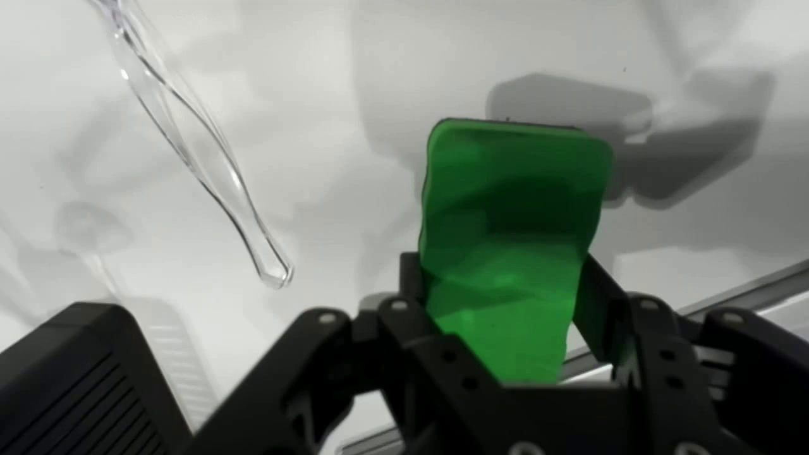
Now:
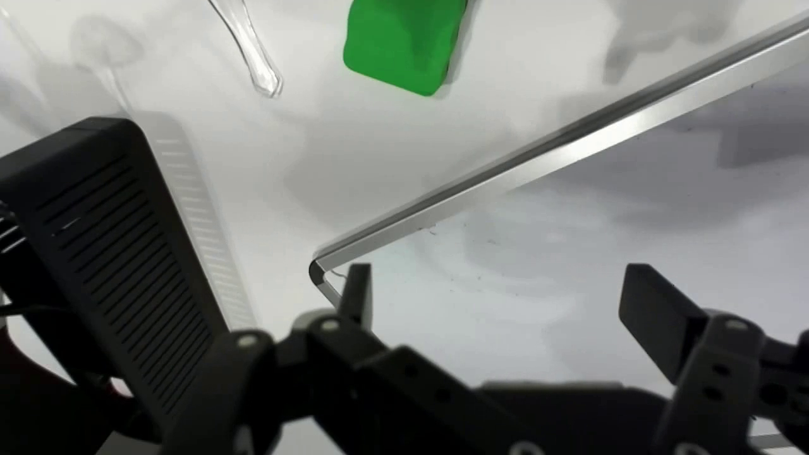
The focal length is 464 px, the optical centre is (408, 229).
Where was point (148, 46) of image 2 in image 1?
[139, 233]
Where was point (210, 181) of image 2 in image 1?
[212, 369]
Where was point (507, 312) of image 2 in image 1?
out of view
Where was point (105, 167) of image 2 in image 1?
[86, 373]
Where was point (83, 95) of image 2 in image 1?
[69, 280]
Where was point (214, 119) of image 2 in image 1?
[215, 306]
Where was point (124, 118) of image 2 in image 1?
[113, 304]
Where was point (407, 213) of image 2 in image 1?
hidden
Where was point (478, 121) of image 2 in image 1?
hidden
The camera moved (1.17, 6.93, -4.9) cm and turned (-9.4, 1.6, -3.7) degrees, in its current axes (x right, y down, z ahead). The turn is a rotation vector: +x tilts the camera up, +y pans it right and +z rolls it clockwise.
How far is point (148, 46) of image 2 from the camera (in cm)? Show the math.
In image 1: (139, 233)
Lens distortion: small
Without the rotation = (139, 233) rotated by (9.4, -1.6, 3.7) degrees = (120, 137)
Parallax in y = 137 - 46 = 91 px
Pixels from centre = 137 - 229 = -92 px
Depth = (focal length * move down - pixels from centre * move ahead) / parallax = (464 * 6.93 - (-92) * (-4.9)) / 91 = (3215.52 - 450.8) / 91 = 2764.72 / 91 = 30.4 cm
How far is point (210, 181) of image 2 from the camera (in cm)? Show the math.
In image 1: (212, 369)
Lens distortion: small
Without the rotation = (212, 369) rotated by (9.4, -1.6, 3.7) degrees = (197, 278)
Parallax in y = 278 - 181 = 97 px
Pixels from centre = 278 - 229 = 49 px
Depth = (focal length * move down - pixels from centre * move ahead) / parallax = (464 * 6.93 - 49 * (-4.9)) / 97 = (3215.52 - (-240.1)) / 97 = 3455.62 / 97 = 35.6 cm
